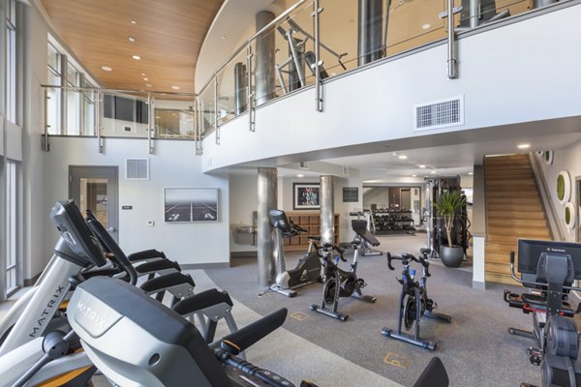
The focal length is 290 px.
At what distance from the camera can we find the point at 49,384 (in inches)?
66.7

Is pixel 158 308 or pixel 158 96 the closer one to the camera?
pixel 158 308

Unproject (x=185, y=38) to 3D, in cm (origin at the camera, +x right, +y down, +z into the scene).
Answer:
(-245, -363, 689)

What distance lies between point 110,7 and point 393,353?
741 centimetres

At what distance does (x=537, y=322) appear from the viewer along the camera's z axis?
9.71 ft

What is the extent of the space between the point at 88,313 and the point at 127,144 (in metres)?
6.53

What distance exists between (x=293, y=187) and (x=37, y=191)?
6.39 m

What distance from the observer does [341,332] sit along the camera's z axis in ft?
11.7

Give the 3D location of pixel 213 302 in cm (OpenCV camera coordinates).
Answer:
(-55, 77, 210)

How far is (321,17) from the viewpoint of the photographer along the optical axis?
3.23m

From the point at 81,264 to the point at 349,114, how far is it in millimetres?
2366

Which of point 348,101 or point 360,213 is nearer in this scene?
point 348,101

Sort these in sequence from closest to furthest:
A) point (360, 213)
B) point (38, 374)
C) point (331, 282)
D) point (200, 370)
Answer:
point (200, 370) → point (38, 374) → point (331, 282) → point (360, 213)

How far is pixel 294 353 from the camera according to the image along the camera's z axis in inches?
121

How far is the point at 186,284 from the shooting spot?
116 inches

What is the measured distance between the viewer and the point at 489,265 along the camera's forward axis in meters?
5.73

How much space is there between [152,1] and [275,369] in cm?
630

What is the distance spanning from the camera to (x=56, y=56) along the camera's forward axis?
7223 mm

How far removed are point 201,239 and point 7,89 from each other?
421cm

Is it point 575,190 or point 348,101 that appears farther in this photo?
point 575,190

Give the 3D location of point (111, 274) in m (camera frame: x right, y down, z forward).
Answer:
(-1.29, 0.59, 2.13)

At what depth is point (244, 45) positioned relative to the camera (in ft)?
14.7

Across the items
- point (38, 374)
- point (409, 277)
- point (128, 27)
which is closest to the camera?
point (38, 374)
